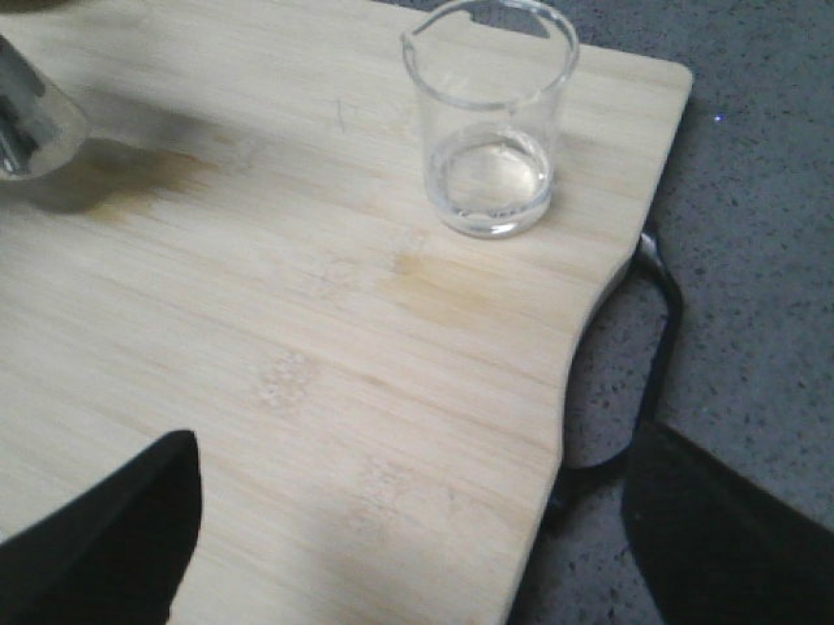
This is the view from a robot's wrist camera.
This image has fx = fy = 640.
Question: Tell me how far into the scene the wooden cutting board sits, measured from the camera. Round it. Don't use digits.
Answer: Twenty-two centimetres

